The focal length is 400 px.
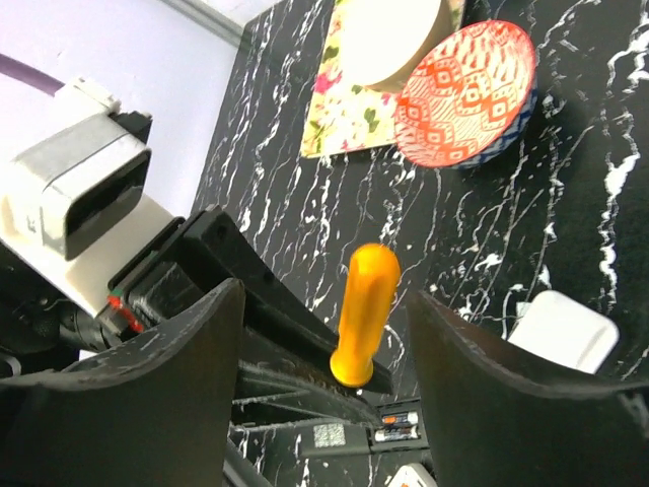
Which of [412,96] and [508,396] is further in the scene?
[412,96]

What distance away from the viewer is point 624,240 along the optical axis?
0.812 feet

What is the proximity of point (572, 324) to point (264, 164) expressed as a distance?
0.487m

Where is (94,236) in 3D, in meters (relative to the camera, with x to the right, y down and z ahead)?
(-0.093, -0.004, 0.157)

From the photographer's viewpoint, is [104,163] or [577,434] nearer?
[577,434]

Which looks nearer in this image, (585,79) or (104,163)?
(104,163)

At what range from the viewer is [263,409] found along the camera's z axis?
0.202 metres

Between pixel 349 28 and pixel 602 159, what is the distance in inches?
10.78

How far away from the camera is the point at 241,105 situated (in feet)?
2.429

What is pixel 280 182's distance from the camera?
572 millimetres

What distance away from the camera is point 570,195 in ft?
0.911

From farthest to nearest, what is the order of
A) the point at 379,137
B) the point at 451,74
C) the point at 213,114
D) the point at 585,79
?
the point at 213,114 → the point at 379,137 → the point at 451,74 → the point at 585,79

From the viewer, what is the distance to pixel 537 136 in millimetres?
305

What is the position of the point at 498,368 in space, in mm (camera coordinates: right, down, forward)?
(34, 24, 79)

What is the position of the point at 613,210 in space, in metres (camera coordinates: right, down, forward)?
(0.185, -0.024, 0.256)

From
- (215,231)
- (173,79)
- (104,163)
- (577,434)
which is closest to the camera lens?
(577,434)

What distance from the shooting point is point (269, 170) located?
60.2 cm

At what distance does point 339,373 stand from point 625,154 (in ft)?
0.781

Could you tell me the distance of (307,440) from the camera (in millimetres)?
395

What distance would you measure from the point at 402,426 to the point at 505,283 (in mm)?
142

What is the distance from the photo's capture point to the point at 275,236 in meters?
0.548

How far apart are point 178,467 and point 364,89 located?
0.455 metres

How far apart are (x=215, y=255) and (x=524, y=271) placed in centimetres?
22.4
